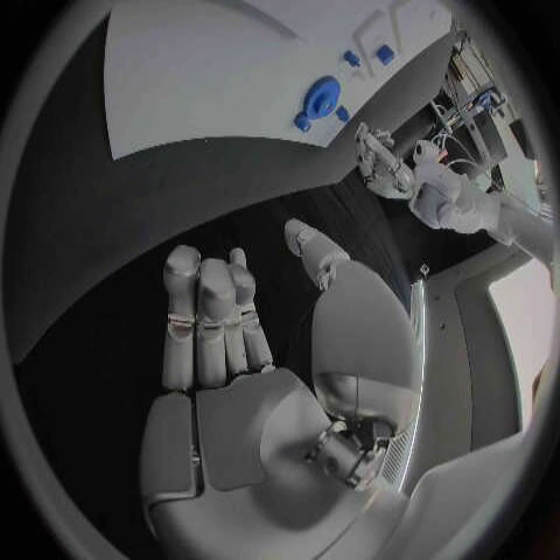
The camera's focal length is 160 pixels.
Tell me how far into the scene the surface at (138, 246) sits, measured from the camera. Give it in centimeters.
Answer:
That's 19.7 centimeters.
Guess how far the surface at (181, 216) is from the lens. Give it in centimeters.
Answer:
Looks like 22.6 centimeters.
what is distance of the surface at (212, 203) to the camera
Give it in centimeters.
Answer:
Looks like 26.1 centimeters.
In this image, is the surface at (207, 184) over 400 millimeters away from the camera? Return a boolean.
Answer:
False
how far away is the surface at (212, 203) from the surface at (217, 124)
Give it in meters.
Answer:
About 0.145 meters apart.
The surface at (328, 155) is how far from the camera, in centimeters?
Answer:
It's roughly 37.2 centimeters from the lens.
